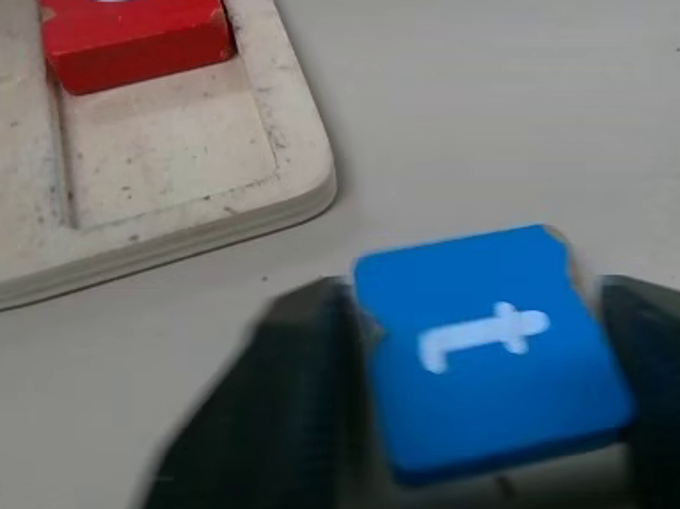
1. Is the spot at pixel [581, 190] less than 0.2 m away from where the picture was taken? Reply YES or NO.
YES.
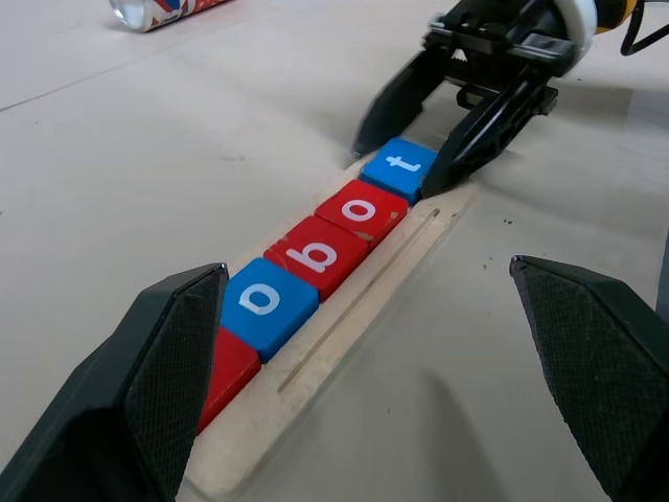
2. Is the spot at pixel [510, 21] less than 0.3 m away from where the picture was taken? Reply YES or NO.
YES.
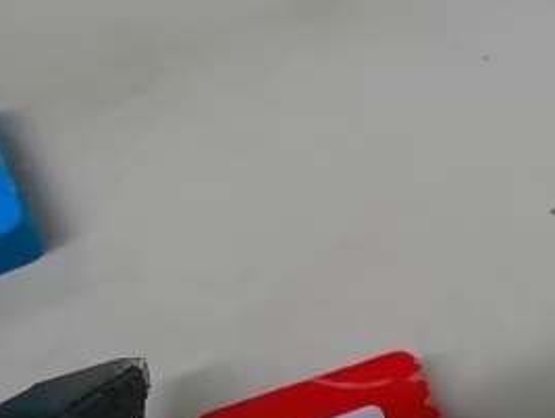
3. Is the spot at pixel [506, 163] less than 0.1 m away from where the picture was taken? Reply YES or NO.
NO.
